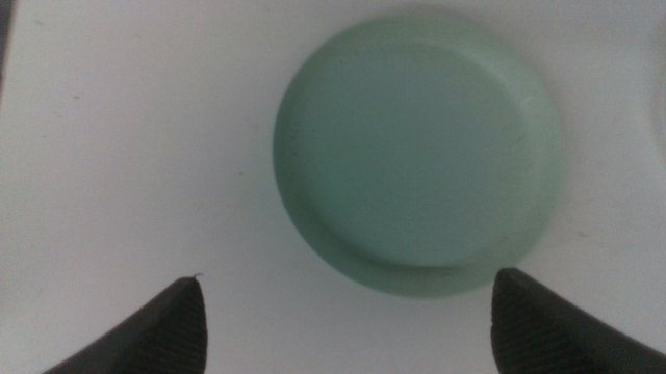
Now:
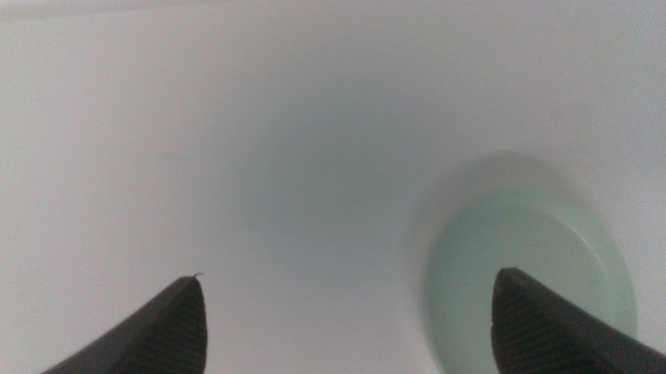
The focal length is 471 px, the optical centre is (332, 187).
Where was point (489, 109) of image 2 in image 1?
out of view
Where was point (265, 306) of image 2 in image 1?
[496, 67]
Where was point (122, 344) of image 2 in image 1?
on the gripper
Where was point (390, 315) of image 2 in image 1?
[620, 116]
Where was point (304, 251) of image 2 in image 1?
[543, 31]
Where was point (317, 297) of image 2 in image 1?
[548, 75]
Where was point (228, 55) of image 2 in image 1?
out of view
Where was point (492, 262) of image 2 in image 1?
out of view
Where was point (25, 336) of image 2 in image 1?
[286, 26]
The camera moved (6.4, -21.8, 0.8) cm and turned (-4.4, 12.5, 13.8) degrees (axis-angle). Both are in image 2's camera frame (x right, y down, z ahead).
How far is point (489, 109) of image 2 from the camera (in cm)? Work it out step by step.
In image 1: out of view, so can't triangulate
Depth by eye ≈ 41.4 cm
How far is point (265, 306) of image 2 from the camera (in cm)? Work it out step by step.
In image 1: (496, 67)
Lens distortion: small
With the camera's turn undone = (496, 67) rotated by (4.4, -12.5, -13.8) degrees = (354, 11)
Disparity in y = 11 - 306 = -295 px
Pixels from centre = 11 - 187 = -176 px
Depth = (focal length × move down - pixels from centre × move ahead) / disparity = (471 × (-21.8) - (-176) × 0.8) / (-295) = (-10267.8 - (-140.8)) / (-295) = -10127 / (-295) = 34.3 cm
